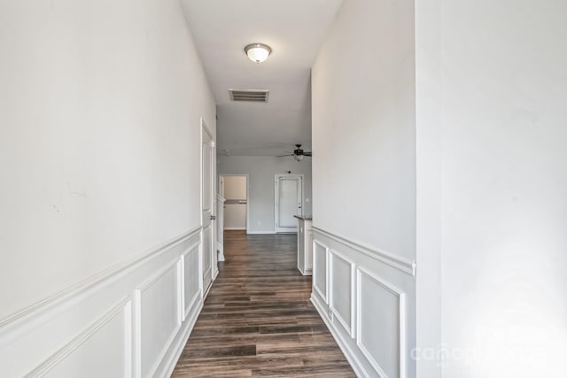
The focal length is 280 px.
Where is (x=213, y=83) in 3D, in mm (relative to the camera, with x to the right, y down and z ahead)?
(-912, -1365, 3566)

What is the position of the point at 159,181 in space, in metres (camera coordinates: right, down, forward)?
(-0.77, -0.04, 1.71)

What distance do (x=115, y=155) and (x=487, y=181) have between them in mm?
1573

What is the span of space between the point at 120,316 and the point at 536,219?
1824mm

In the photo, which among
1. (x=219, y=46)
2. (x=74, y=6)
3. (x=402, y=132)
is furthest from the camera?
(x=219, y=46)

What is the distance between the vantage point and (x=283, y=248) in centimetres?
643

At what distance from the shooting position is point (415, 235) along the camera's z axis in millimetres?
1199

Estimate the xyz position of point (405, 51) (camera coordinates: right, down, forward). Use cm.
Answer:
(56, -63, 126)

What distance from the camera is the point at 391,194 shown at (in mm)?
1409

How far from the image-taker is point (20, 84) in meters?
0.68

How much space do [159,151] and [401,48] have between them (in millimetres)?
1457

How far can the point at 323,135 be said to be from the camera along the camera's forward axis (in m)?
2.73

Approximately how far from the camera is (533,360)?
116 cm

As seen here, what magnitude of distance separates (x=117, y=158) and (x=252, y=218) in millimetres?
7969

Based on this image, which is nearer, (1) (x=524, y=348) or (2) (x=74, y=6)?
(2) (x=74, y=6)

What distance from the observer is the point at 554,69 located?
1172 millimetres

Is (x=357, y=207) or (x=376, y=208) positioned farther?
(x=357, y=207)

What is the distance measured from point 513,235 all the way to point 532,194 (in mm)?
196

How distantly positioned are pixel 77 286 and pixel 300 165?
8.64 m

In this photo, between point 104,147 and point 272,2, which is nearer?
point 104,147

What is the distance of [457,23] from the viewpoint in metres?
1.17

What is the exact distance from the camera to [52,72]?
2.57 ft

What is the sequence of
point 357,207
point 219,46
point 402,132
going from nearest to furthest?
1. point 402,132
2. point 357,207
3. point 219,46
